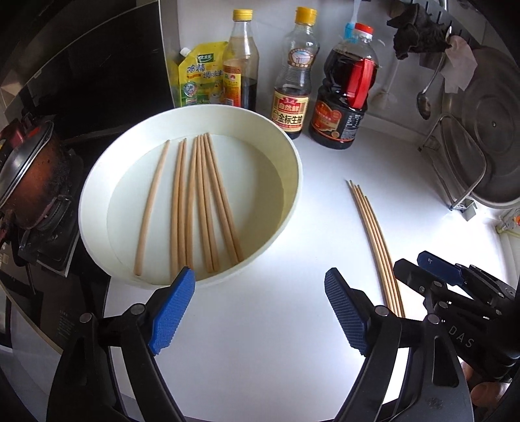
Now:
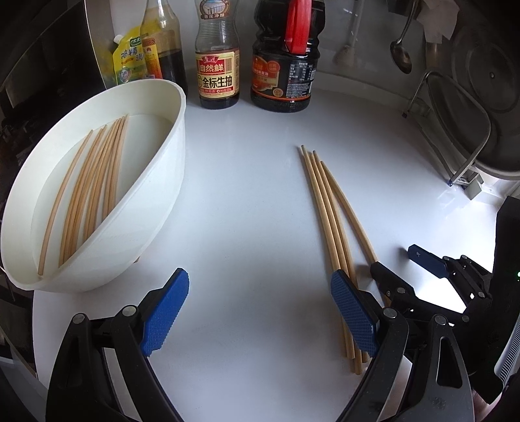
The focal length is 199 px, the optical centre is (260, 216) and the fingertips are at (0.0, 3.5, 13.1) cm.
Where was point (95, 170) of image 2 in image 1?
[193, 180]
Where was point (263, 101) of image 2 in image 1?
[319, 137]
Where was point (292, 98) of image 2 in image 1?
[344, 139]
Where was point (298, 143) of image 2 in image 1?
[347, 177]
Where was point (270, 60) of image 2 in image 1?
[334, 109]
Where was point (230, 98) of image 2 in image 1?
[296, 132]
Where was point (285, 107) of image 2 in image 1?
[335, 145]
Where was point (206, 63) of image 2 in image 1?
[286, 103]
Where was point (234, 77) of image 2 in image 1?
[303, 116]
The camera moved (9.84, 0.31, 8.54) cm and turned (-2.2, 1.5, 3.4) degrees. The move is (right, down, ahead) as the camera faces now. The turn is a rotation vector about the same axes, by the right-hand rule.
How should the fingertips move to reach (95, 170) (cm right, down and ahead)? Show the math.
Match in image 1: (193, 180)
Lens distortion: too large to triangulate
Depth ~ 17.9 cm
Right of the camera ~ -20.3 cm
Down from the camera ~ -5.7 cm
Offset = (right, down, depth) - fingertips = (-20.3, -5.7, 17.9) - (0.0, 3.5, 13.1) = (-20.3, -9.2, 4.8) cm
Between the fingers? no
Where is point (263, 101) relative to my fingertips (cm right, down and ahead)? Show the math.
Match in image 1: (319, 137)
Lens distortion: too large to triangulate
Depth ~ 27.1 cm
Right of the camera ~ 0.5 cm
Down from the camera ~ -17.9 cm
Offset = (right, down, depth) - fingertips = (0.5, -17.9, 27.1) - (0.0, 3.5, 13.1) = (0.5, -21.4, 14.0) cm
Between the fingers? no
